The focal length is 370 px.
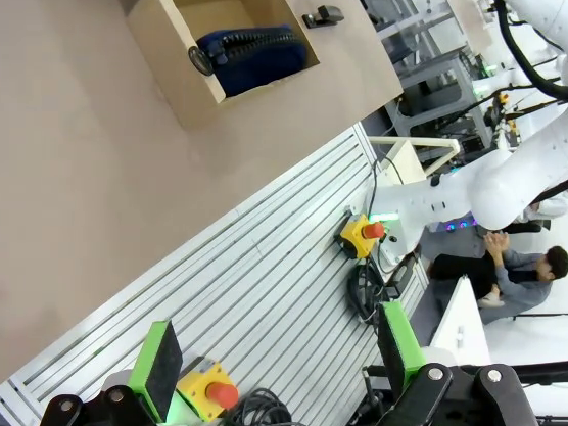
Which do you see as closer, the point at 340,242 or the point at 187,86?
the point at 187,86

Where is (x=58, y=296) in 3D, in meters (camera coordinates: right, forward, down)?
(-0.236, 0.334, 0.088)

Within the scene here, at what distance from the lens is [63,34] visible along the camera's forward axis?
1.204ft

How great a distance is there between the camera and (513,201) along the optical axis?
65.9 cm

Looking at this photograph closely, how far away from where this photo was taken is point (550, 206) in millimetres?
2246

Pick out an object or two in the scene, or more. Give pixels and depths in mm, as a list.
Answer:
- box (183, 60): 411 mm
- yellow emergency-stop button (362, 234): 836 mm

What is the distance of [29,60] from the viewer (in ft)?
1.099

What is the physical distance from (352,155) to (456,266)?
1897 millimetres

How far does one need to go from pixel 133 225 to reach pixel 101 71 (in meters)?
0.199

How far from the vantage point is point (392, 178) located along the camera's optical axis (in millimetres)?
1118

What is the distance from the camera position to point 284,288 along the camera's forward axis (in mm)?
737

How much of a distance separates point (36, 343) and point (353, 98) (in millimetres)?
730

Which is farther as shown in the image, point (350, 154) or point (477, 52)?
point (477, 52)

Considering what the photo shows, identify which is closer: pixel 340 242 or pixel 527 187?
pixel 527 187

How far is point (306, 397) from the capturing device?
2.424 ft

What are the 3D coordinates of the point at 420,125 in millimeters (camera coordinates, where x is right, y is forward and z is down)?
(996, 2538, -639)

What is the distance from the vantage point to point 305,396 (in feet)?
2.417

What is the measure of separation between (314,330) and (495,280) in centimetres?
205.6
